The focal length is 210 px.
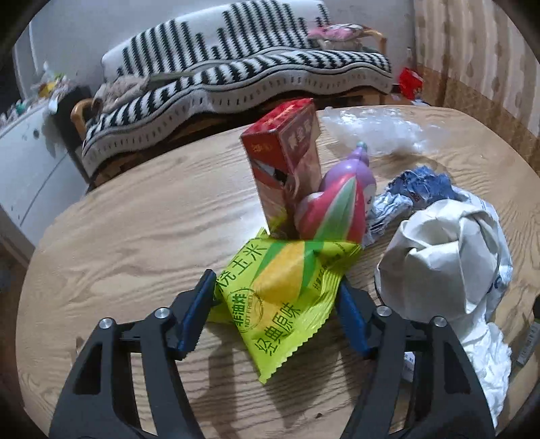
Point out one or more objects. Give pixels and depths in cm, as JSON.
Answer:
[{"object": "pink-purple toy", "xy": [338, 203], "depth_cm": 10.0}, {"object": "yellow-green snack bag", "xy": [280, 290], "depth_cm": 8.7}, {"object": "striped sofa", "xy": [236, 68], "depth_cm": 69.8}, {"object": "blue wrapper", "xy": [419, 182], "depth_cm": 13.2}, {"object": "red carton", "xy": [287, 159], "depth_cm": 10.4}, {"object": "wooden table", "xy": [135, 236], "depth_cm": 18.9}]

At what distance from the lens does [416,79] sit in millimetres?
1384

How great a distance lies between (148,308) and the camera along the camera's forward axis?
0.14m

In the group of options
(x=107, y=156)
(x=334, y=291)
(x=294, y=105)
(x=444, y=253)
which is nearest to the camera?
(x=444, y=253)

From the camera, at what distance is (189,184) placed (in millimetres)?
231

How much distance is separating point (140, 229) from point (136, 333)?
165mm

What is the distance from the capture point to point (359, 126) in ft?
0.64

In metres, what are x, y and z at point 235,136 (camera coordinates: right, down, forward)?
(-0.053, -0.122, 0.291)

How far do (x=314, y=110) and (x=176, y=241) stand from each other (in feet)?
0.52

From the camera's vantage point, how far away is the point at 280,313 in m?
0.08

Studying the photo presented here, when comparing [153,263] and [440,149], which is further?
[440,149]

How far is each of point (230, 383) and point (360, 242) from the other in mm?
115

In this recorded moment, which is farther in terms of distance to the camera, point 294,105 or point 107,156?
point 107,156

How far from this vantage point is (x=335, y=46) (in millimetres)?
880

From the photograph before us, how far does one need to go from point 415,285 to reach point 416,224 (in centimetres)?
2.9

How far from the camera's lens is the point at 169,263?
0.534 ft

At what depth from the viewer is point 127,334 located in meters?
0.06

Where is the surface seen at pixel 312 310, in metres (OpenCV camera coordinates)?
(0.018, 0.041, 0.086)
